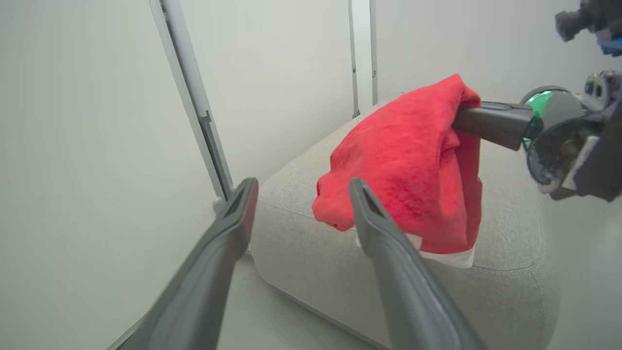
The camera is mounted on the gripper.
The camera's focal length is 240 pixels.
Can you tell how far the spot at column 67, row 193 is from the camera, in millimetres? Format: JSON -> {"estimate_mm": 436}
the spot at column 154, row 236 vs the spot at column 78, row 179, which is further away
Format: JSON -> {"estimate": "spot at column 154, row 236"}
Give the depth of the spot at column 251, row 55 relative to the camera. [millimetres] Format: JSON -> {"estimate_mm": 777}
Depth estimate for the spot at column 216, row 151, please. [millimetres] Format: JSON -> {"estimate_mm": 719}
